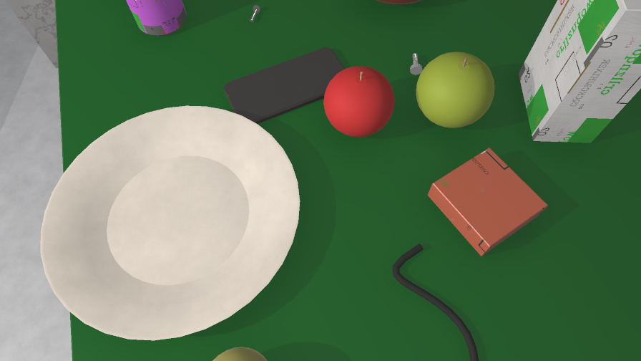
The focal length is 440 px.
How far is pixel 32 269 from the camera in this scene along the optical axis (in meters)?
1.370

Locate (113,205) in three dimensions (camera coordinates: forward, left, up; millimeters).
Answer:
(458, 214, -25)

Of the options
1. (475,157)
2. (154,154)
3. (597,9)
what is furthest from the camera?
(154,154)

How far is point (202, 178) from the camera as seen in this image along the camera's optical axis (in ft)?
1.548

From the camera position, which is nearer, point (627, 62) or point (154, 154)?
point (627, 62)

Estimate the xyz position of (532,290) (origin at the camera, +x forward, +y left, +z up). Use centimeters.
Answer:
(41.2, -19.7, -10.2)

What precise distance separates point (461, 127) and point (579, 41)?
0.464 ft

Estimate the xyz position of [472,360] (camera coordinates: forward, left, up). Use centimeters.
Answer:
(37.8, -13.0, -15.3)

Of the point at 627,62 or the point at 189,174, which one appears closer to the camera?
the point at 627,62

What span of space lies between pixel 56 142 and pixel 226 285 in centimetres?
149.4

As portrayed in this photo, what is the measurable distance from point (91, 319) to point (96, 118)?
243 mm

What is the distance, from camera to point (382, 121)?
18.13 inches

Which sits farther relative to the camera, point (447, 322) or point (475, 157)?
point (475, 157)

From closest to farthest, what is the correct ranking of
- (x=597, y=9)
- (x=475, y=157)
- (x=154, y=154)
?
(x=597, y=9), (x=475, y=157), (x=154, y=154)

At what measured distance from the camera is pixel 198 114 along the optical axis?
492 millimetres

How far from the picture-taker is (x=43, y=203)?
148.2cm

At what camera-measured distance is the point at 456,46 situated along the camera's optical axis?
0.565m

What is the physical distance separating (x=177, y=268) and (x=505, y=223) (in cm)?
31.4

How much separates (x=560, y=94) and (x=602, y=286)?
0.186m

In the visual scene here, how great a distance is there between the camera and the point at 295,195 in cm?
43.8

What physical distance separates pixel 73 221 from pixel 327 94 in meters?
0.284

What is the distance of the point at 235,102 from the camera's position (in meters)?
0.516

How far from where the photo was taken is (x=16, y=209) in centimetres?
147.2
